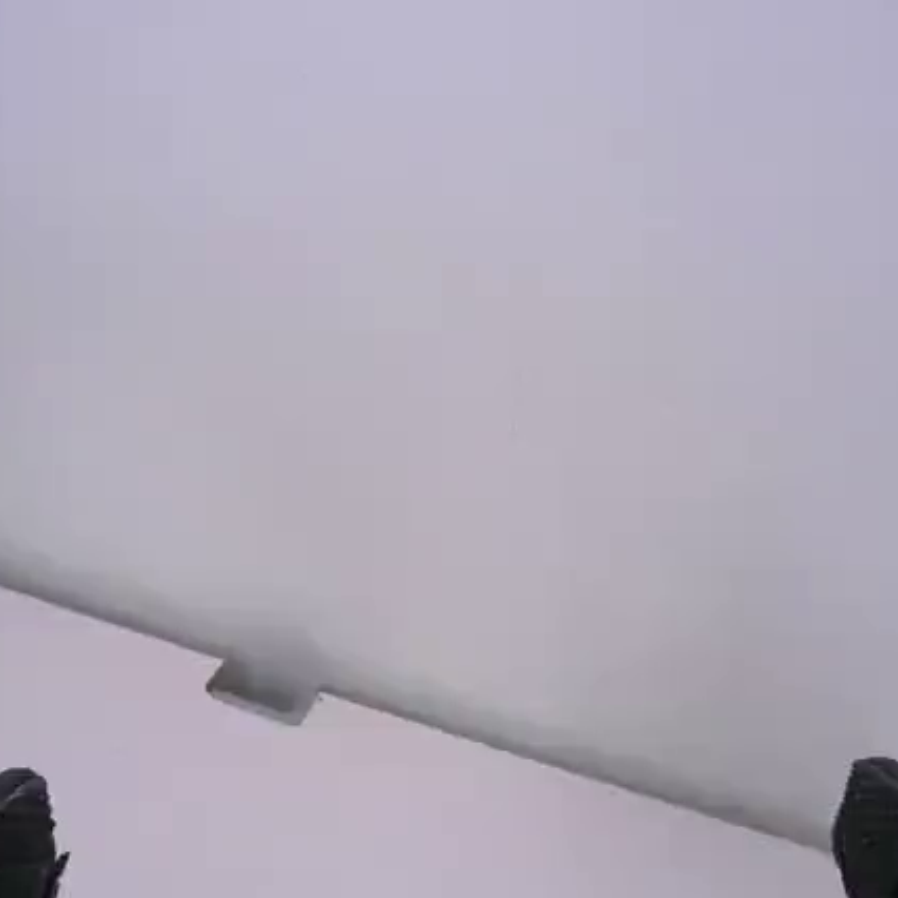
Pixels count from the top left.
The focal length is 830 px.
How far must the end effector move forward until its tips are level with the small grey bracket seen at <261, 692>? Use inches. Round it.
14 in more.
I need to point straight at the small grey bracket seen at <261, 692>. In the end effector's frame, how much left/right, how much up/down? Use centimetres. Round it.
You'd move 12 cm to the left and 26 cm down.
